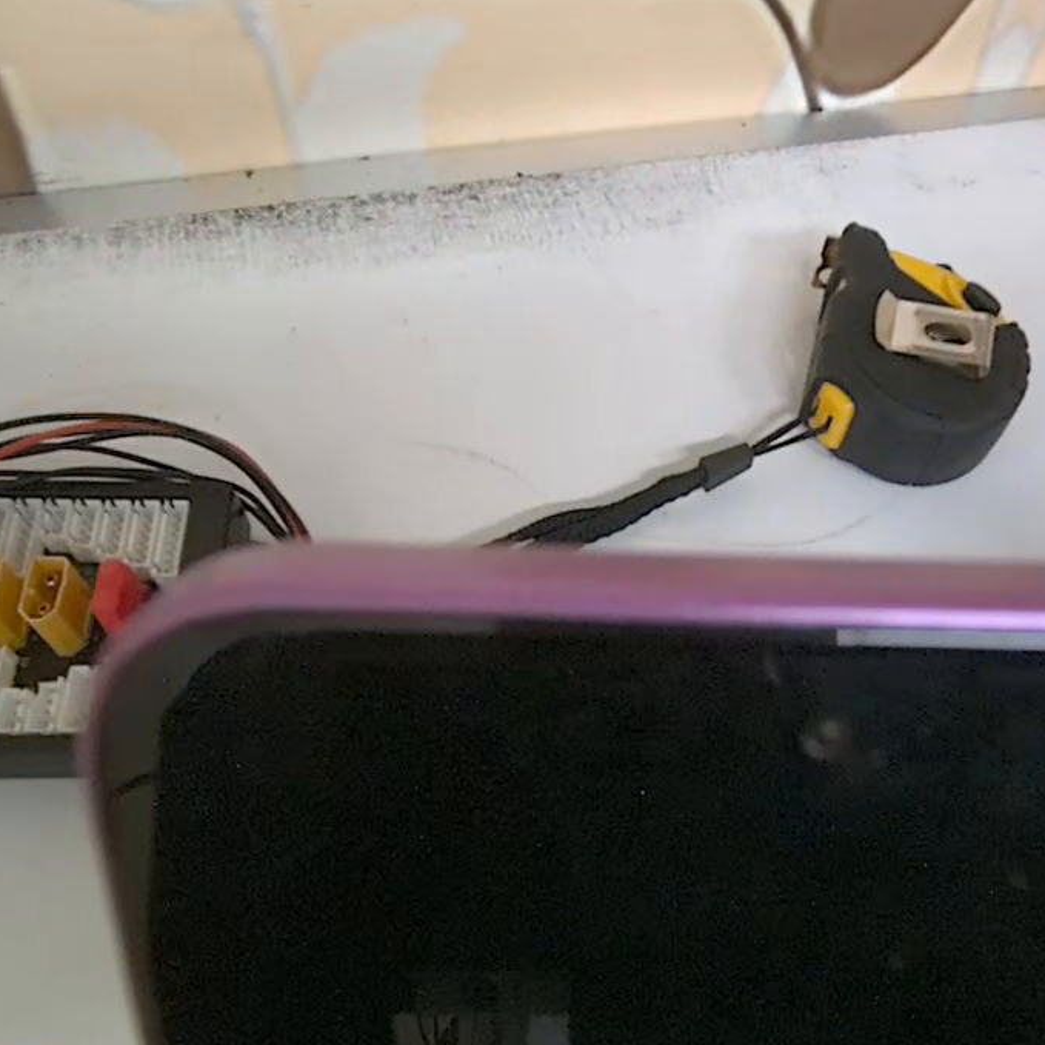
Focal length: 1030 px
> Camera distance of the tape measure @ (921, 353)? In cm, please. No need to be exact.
Depth: 29 centimetres.
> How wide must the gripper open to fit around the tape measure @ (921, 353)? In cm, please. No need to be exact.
Something like 6 centimetres.
